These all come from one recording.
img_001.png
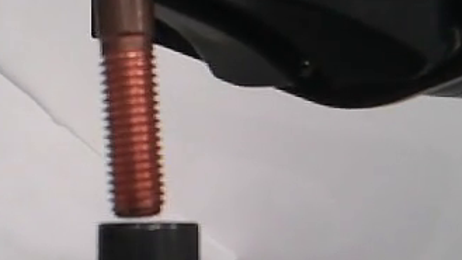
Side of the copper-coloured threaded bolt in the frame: left.
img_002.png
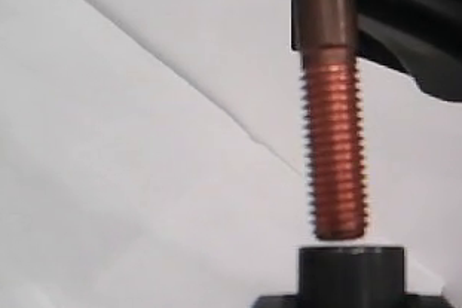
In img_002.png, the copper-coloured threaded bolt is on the right.
